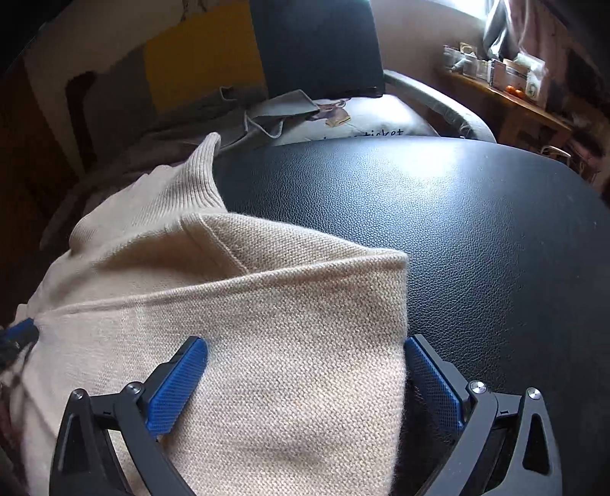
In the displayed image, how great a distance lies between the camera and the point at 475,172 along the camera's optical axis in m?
0.19

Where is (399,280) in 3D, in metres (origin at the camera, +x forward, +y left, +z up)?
(0.110, -0.048, -0.008)

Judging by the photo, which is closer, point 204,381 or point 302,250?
point 204,381

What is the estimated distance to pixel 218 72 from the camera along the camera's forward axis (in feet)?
1.62

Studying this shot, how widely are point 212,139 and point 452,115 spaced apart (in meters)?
0.45

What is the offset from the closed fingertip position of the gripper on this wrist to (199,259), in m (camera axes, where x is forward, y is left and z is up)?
(0.012, 0.068, 0.040)

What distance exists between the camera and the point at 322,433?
7.6 centimetres

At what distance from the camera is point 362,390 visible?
87mm

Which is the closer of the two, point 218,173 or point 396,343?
point 396,343

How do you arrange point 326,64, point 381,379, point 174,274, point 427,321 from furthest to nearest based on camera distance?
point 326,64
point 174,274
point 427,321
point 381,379

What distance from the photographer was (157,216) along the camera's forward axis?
174mm

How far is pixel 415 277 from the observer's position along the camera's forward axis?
13.1 centimetres

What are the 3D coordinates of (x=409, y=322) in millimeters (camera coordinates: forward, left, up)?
(116, -58, -32)

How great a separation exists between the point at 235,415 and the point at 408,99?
2.411 ft

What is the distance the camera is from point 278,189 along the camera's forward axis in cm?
20.0

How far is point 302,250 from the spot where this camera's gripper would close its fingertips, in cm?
4.4

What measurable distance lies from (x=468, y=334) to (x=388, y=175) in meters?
0.15

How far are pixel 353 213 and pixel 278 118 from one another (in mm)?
403

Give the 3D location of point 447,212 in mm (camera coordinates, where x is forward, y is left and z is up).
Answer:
(158, -115, 41)

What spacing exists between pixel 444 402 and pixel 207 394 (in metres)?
0.10

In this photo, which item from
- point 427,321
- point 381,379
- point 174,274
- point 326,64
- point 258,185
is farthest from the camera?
point 326,64

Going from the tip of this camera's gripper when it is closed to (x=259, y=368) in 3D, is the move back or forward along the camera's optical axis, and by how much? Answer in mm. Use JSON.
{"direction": "back", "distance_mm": 31}

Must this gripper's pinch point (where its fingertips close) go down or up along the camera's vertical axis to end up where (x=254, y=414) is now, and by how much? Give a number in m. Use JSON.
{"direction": "down", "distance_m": 0.028}

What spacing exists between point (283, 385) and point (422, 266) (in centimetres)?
10.7

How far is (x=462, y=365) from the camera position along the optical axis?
0.10 m

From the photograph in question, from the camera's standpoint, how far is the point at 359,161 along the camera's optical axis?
0.21 metres

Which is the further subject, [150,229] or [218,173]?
[218,173]
